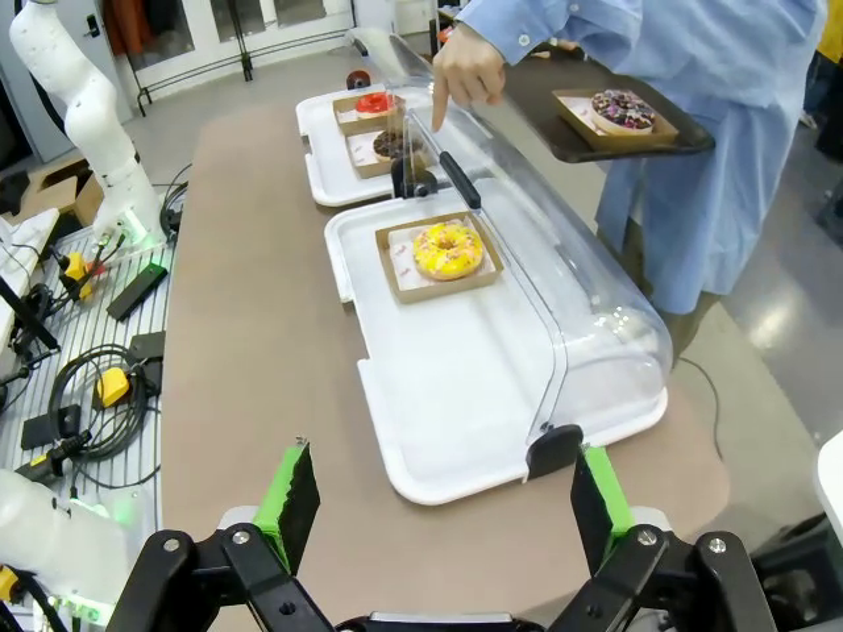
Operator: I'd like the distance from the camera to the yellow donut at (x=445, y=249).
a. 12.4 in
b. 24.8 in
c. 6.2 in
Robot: b
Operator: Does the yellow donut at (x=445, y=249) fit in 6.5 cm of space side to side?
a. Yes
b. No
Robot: b
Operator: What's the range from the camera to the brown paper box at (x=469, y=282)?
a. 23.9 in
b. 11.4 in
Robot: a
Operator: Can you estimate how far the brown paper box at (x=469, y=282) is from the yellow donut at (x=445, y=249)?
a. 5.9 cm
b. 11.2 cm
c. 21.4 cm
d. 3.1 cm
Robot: a
